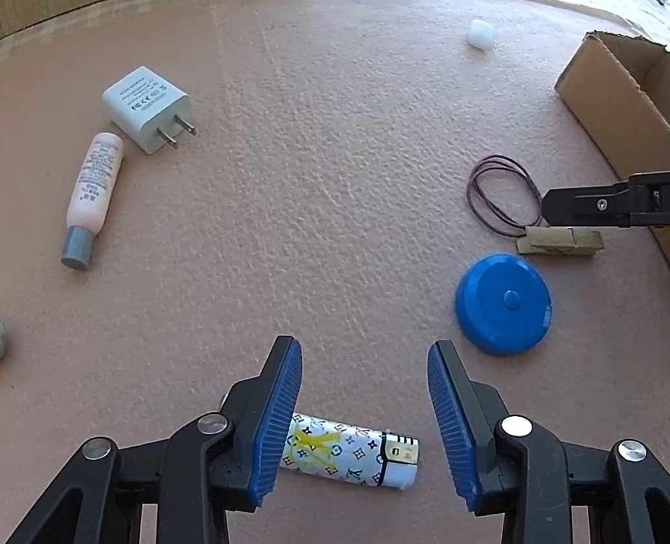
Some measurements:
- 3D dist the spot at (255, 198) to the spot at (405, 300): 89 millimetres
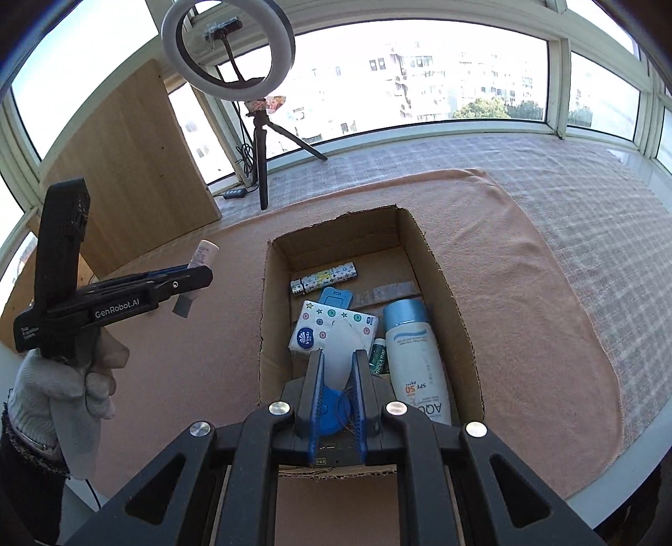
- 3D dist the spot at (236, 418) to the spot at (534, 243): 438 millimetres
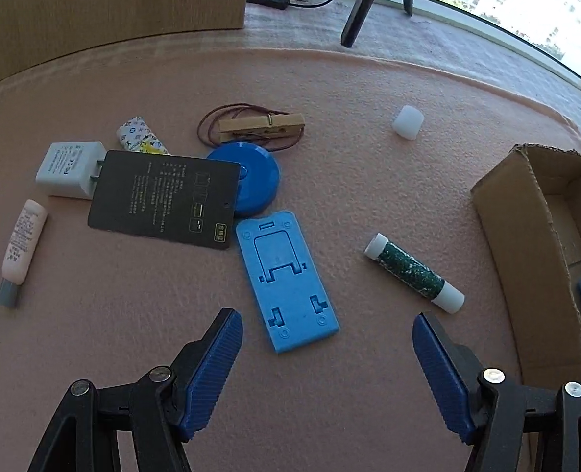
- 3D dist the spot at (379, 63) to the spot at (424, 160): 126 millimetres
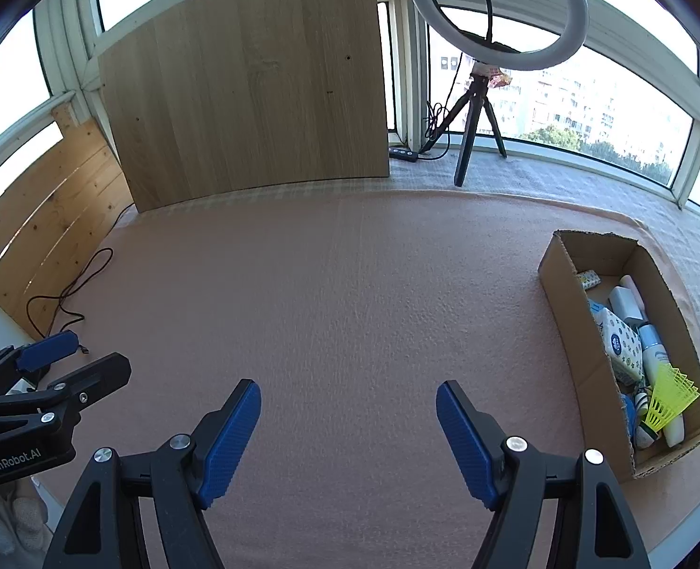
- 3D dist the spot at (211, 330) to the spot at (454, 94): 549 millimetres
